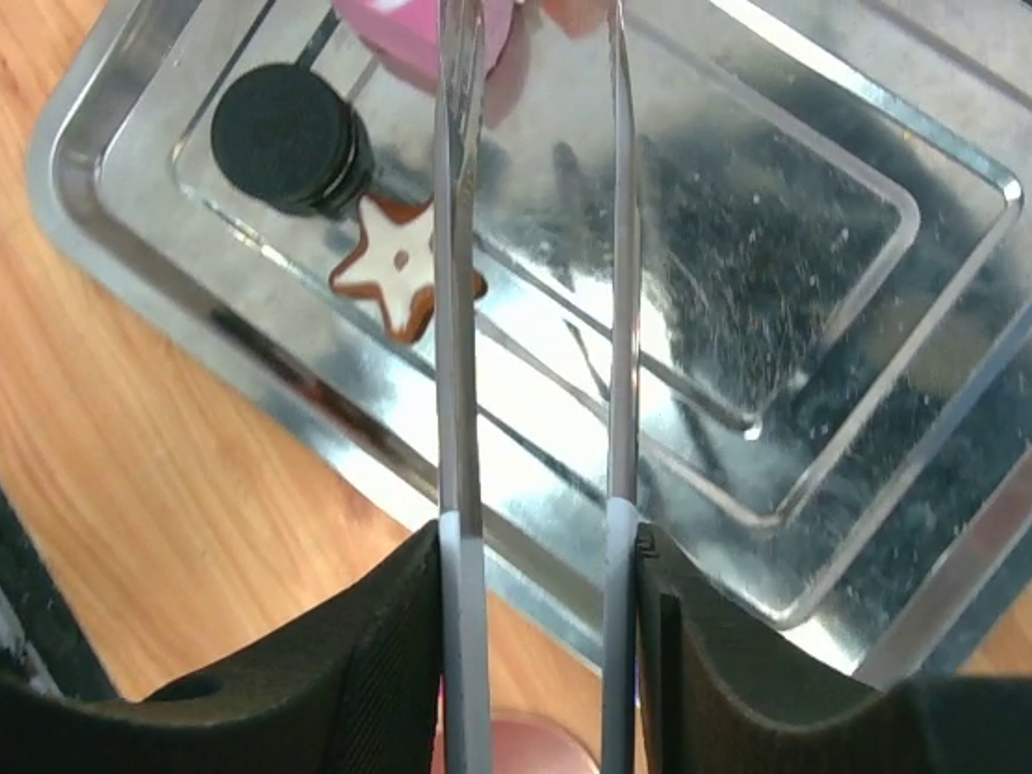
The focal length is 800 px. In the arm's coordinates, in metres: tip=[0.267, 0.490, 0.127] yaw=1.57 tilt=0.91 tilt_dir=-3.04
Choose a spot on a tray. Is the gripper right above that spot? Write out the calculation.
Tray: at (986, 193)
Where the gripper would land: (606, 513)
Error right in the picture ≈ 0.116 m
Error up in the picture ≈ 0.097 m
Picture right, in the arm's axes = (cos(yaw), sin(yaw)) = (cos(1.57), sin(1.57)) = (0.001, 1.000)
Picture up, in the arm's axes = (-sin(yaw), cos(yaw)) = (-1.000, 0.001)
Move = error right × picture right + error up × picture up = 0.116 × (0.001, 1.000) + 0.097 × (-1.000, 0.001) = (-0.097, 0.116) m
Goal = tip + move = (0.267, 0.490) + (-0.097, 0.116) = (0.170, 0.606) m
Distance to move = √((-0.097)² + 0.116²) = 0.151 m
Lined up (within 0.02 m)? 0.151 ≥ 0.02, so no
